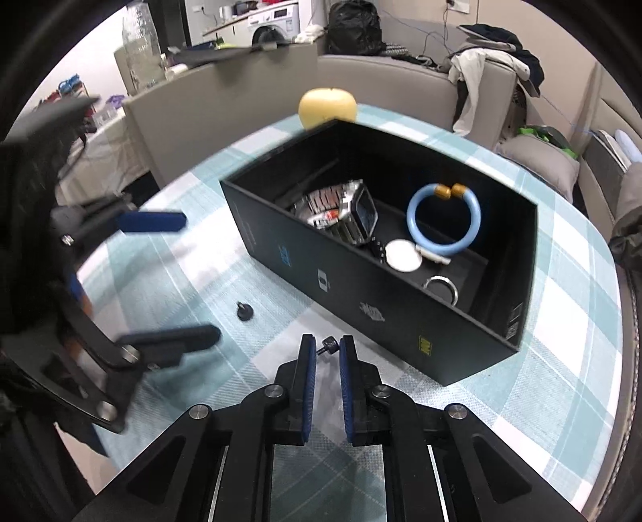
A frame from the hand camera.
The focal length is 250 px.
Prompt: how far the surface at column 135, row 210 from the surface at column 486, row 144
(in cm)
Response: Approx. 135.0cm

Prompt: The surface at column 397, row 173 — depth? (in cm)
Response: Approx. 18.1cm

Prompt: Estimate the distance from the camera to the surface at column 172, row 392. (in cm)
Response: Approx. 13.0cm

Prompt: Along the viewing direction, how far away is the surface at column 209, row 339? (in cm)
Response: Approx. 10.9cm

